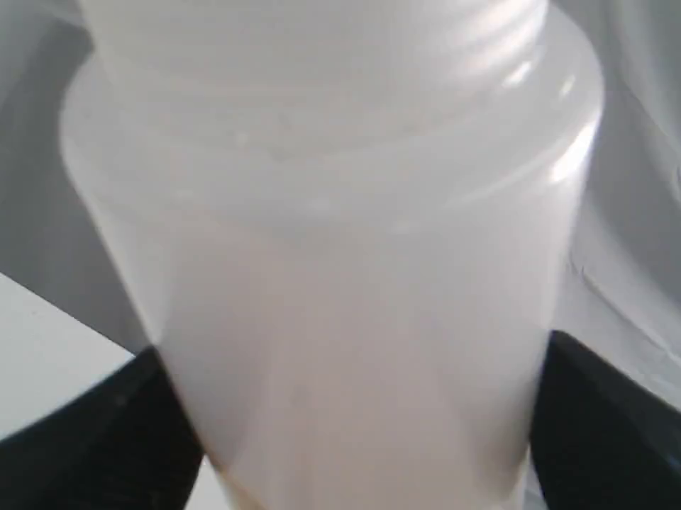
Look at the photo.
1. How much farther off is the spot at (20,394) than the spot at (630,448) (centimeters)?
25.1 centimetres
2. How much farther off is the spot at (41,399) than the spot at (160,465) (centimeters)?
23.8 centimetres
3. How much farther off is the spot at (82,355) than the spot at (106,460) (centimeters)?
29.8 centimetres
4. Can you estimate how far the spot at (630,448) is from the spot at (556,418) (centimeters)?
2.6 centimetres
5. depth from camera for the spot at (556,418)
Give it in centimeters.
10.5 centimetres
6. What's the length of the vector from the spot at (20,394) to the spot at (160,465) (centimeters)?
27.1 centimetres
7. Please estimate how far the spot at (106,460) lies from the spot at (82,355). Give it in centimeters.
32.3 centimetres
